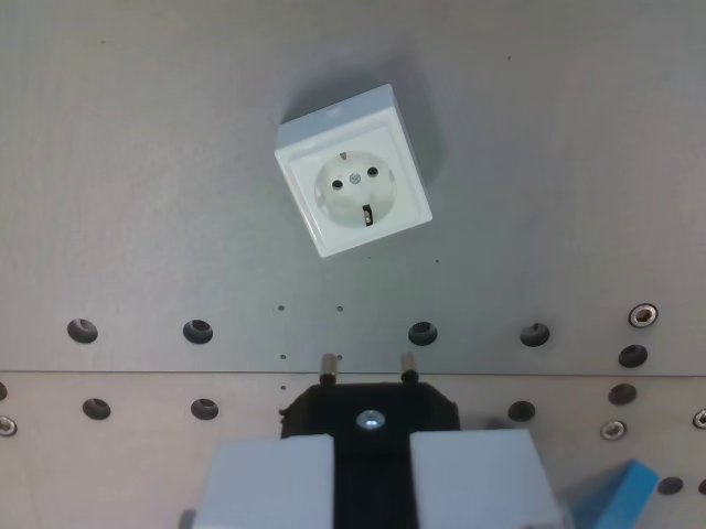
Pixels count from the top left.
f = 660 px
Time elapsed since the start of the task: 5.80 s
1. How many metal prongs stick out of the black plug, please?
Two
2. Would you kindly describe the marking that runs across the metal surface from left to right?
A thin dark seam line
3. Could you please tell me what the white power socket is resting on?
A grey metal surface
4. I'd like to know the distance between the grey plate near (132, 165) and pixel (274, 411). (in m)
0.183 m
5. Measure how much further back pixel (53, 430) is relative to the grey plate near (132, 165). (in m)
0.087 m
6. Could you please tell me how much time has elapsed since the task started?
5.80 s
